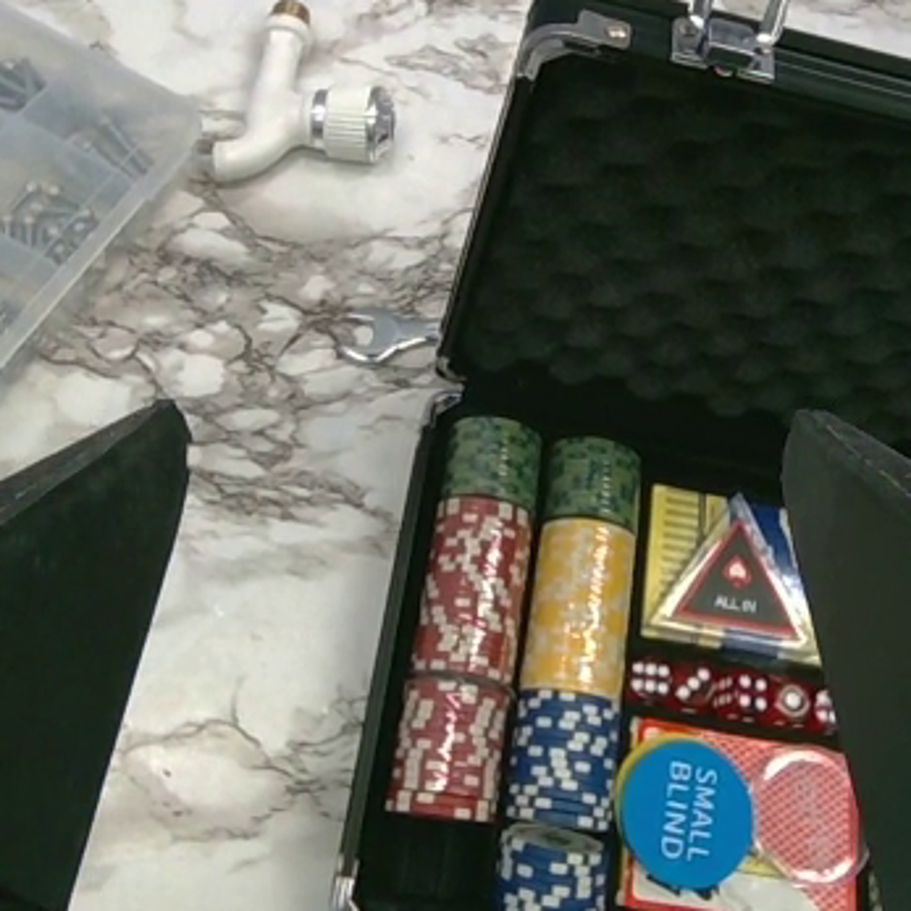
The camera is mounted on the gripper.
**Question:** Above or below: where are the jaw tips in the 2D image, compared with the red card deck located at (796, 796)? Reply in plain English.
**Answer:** In the 2D image, the jaw tips are above the red card deck located at (796, 796).

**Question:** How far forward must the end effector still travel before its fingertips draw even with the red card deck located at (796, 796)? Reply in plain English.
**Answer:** Counting only the direction the gripper points, the red card deck located at (796, 796) is ahead of the jaw tips by 27 mm.

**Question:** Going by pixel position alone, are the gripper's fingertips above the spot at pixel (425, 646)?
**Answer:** Yes.

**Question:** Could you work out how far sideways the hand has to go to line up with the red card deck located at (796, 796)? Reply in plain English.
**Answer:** The lateral shift required before the jaws line up with the red card deck located at (796, 796) is 110 mm right.

